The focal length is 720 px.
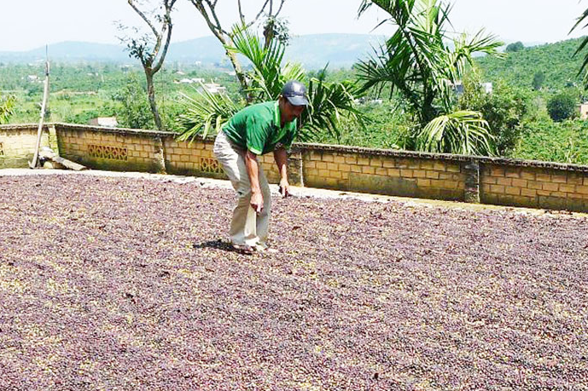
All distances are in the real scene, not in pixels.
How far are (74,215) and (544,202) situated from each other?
17.6 feet

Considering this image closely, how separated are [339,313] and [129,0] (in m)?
16.0

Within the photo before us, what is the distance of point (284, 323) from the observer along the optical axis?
485cm

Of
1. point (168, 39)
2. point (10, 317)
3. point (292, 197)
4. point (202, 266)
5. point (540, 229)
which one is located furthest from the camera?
point (168, 39)

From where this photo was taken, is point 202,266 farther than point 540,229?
No

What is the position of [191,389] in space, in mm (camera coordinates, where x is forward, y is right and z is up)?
(3892, -553, -1052)

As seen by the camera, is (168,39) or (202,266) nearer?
(202,266)

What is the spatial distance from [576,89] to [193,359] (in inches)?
2219

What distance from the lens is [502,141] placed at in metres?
25.5

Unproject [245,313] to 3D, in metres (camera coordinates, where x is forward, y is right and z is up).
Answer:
(5.03, -0.34, -0.83)

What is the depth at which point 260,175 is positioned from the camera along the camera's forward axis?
6.32 meters

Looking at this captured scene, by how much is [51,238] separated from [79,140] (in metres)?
5.19

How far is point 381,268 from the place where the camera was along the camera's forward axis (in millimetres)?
6052

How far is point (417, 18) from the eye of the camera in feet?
32.3

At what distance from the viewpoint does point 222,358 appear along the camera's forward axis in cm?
430

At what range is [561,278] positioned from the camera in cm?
578

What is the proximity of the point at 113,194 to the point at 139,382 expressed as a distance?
5769 millimetres

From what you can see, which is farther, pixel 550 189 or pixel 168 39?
pixel 168 39

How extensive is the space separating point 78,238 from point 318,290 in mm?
2914

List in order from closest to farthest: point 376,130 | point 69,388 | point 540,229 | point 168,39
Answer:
point 69,388 < point 540,229 < point 168,39 < point 376,130

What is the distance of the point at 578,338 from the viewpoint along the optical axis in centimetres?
457

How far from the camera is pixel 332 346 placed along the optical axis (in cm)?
446

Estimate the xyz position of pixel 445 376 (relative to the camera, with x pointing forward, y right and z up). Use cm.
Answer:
(404, 84, -101)
